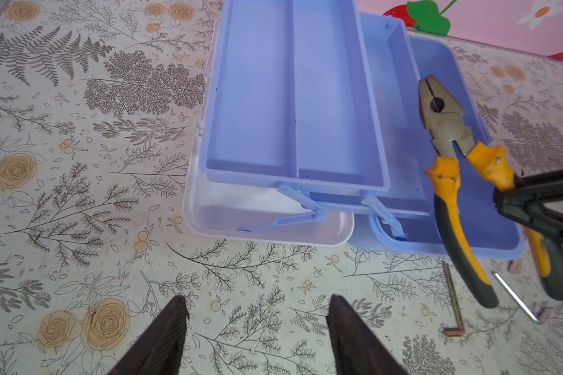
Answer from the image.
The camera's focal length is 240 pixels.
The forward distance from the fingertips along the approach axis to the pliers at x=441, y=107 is 11.8 centimetres.
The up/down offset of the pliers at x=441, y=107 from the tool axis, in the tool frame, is 4.8 centimetres up.
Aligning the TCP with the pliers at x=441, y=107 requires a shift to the right.
